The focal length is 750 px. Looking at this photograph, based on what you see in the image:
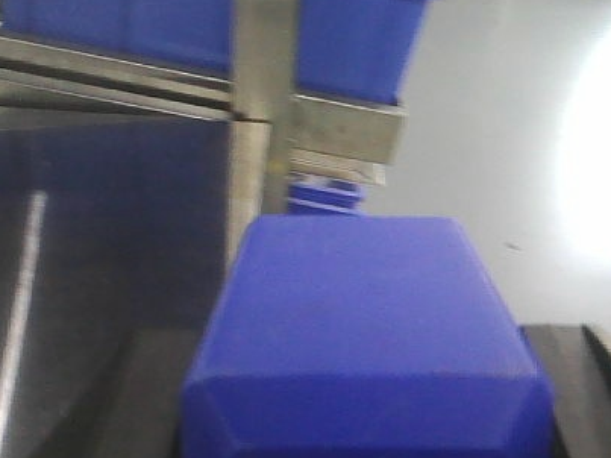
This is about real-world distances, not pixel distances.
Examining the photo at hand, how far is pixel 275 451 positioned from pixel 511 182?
2.010m

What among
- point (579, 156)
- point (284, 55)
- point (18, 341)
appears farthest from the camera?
point (579, 156)

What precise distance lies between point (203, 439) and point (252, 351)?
0.038 ft

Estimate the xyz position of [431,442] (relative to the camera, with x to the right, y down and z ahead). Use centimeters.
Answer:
(1.3, 2.2, 8.0)

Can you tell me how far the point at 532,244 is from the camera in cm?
177.4

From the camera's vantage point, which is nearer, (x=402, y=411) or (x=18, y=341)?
(x=402, y=411)

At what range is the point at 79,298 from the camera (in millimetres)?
515

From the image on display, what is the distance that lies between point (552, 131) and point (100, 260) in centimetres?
196.3

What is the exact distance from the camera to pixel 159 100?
0.788 metres

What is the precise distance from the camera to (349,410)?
82 mm

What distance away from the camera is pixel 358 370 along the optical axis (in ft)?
0.273

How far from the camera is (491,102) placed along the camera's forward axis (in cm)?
242.6

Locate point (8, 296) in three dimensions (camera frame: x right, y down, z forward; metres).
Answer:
(-0.192, 0.043, 0.512)

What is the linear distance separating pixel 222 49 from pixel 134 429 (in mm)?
747

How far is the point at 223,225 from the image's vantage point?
0.597 meters

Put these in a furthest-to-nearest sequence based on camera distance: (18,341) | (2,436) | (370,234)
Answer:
1. (18,341)
2. (2,436)
3. (370,234)

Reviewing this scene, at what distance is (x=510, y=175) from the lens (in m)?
2.034

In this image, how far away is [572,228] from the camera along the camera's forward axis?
1833mm

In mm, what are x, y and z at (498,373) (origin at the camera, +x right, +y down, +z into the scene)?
(21, 16, 81)

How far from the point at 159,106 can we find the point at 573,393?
0.729 meters

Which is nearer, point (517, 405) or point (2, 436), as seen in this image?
point (517, 405)

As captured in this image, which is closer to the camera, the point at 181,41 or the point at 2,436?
the point at 2,436
